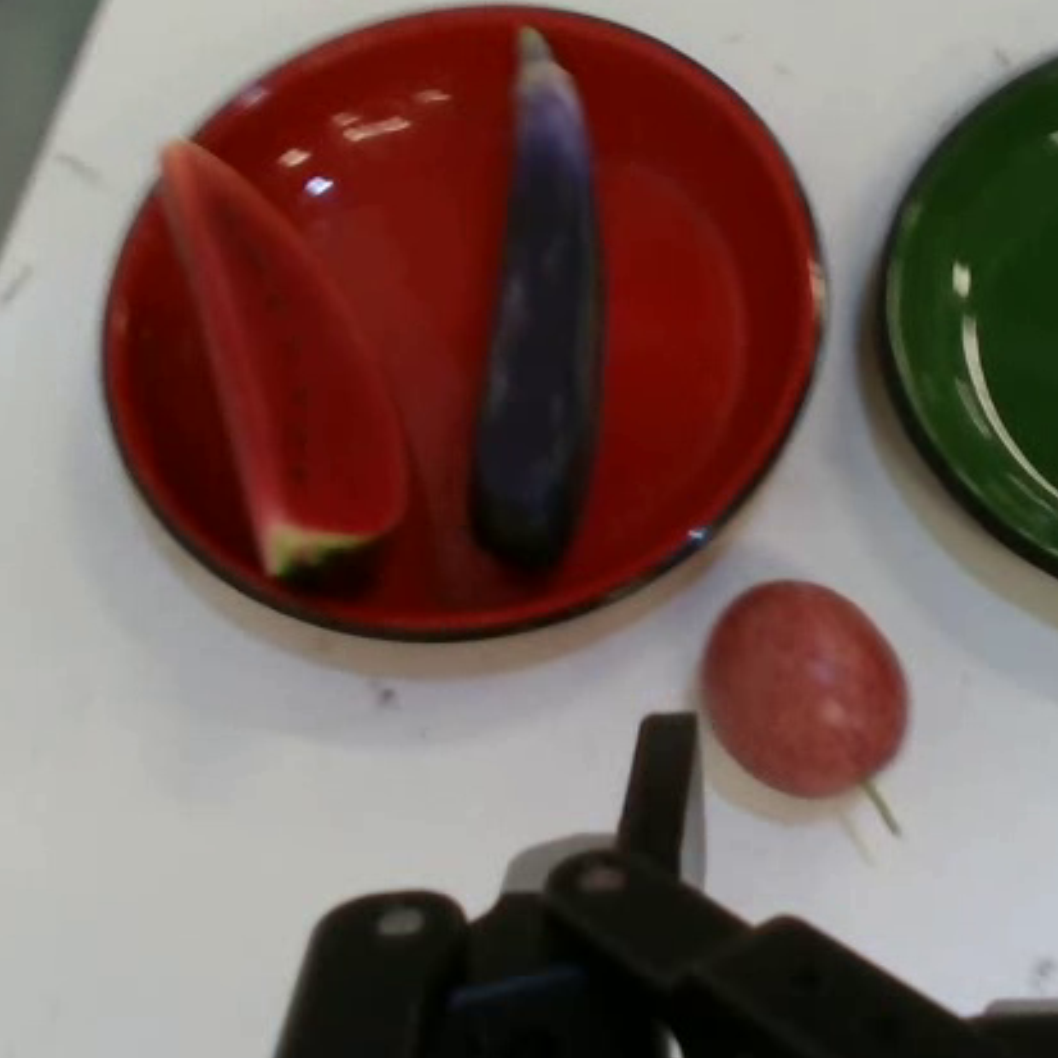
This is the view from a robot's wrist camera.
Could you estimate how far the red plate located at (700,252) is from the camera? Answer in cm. About 55.9 cm from the camera.
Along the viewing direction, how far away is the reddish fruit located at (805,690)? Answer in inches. The depth is 17.2 in.
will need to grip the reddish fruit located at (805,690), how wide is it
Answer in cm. 6.6 cm wide.
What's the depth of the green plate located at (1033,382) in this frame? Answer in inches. It's roughly 20.9 in from the lens.
